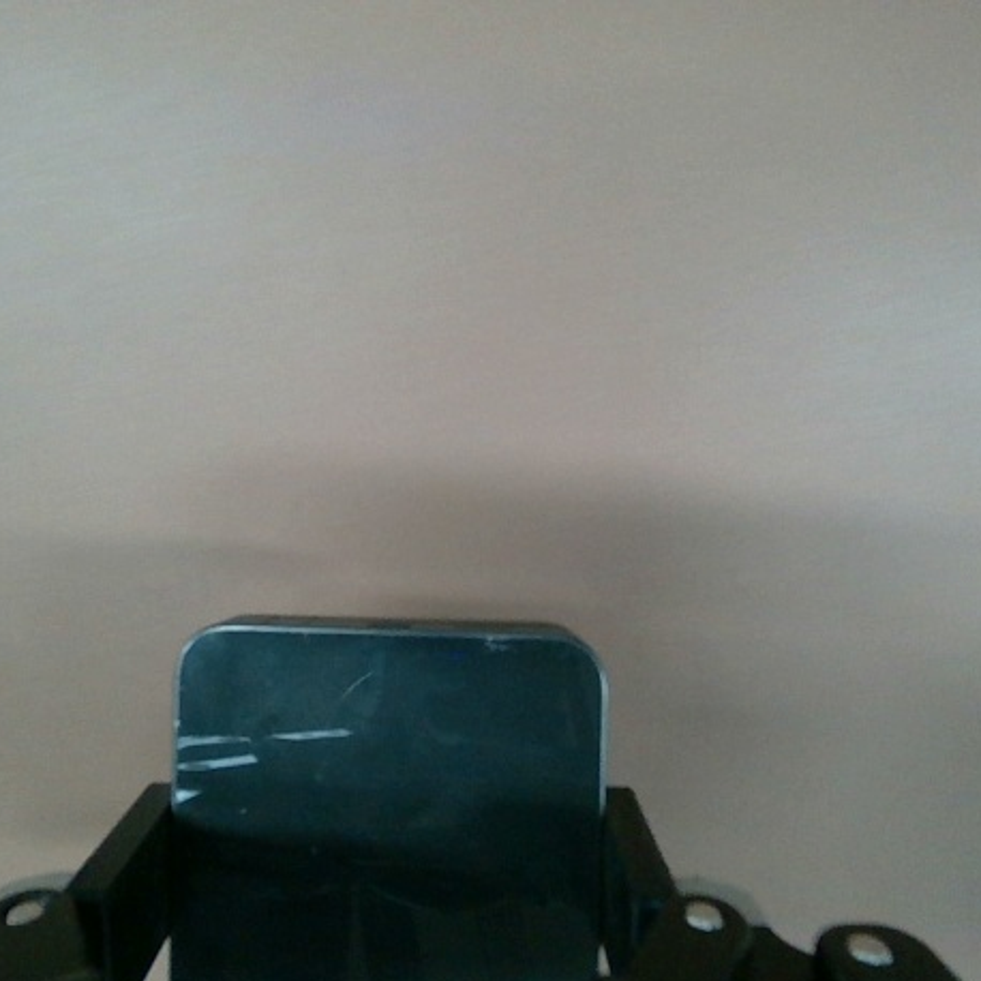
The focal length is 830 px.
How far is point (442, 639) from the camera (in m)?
0.14
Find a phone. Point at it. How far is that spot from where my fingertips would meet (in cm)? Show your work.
Where the fingertips would meet: pixel (396, 819), depth ≈ 16.4 cm
Phone: pixel (390, 782), depth ≈ 13.5 cm
Ahead = object depth − fingertip depth = 13.5 − 16.4 = -2.9 cm
Right of the fingertips ≈ 0.1 cm
Down from the fingertips ≈ -1.6 cm
Straight-line distance = √(ahead² + right² + down²) = √((-2.9)² + 0.1² + (-1.6)²) = 3.3 cm
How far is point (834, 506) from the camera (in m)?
0.23
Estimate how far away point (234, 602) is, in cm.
22.2
